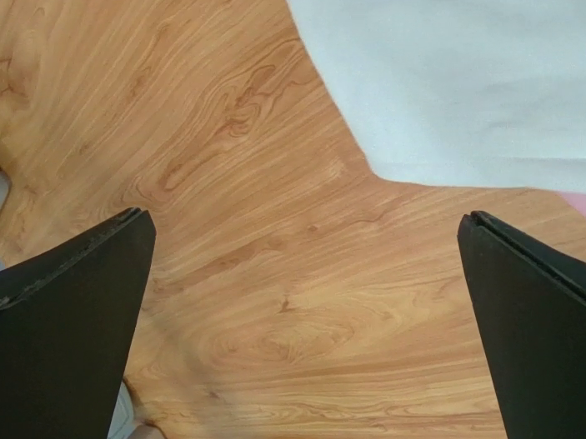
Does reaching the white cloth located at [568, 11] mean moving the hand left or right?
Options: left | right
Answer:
right
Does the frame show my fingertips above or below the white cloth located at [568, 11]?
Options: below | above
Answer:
below
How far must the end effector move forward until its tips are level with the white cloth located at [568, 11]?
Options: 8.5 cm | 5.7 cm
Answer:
8.5 cm
